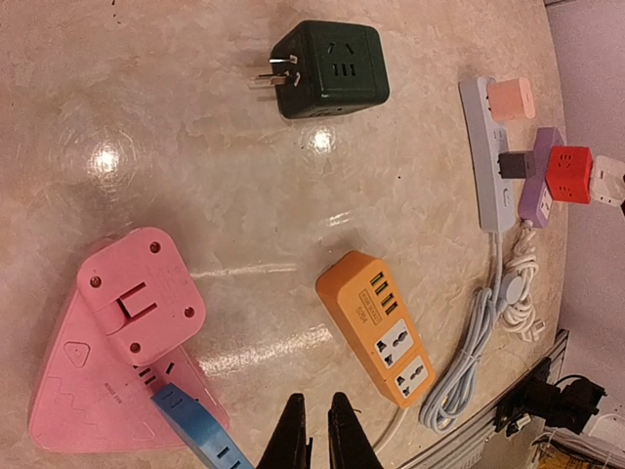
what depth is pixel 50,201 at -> 166 mm
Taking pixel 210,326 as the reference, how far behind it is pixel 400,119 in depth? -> 65 mm
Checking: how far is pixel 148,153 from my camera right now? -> 194 mm
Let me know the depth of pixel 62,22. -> 150 mm
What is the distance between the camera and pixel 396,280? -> 308 mm
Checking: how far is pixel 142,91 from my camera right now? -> 187 mm
